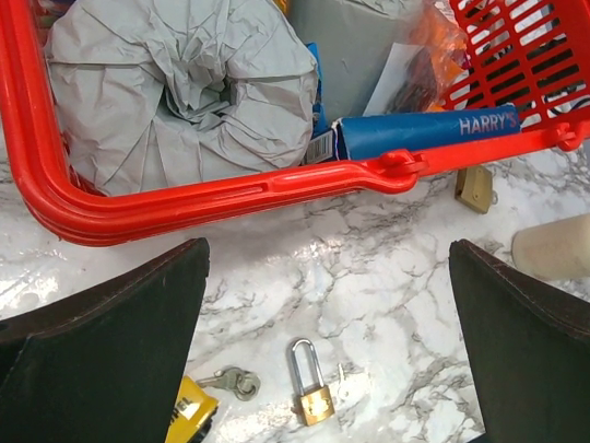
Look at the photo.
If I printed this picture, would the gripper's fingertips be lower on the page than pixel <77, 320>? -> no
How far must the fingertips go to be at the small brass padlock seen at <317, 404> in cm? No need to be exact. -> 30
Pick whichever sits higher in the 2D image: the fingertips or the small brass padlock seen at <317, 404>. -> the fingertips
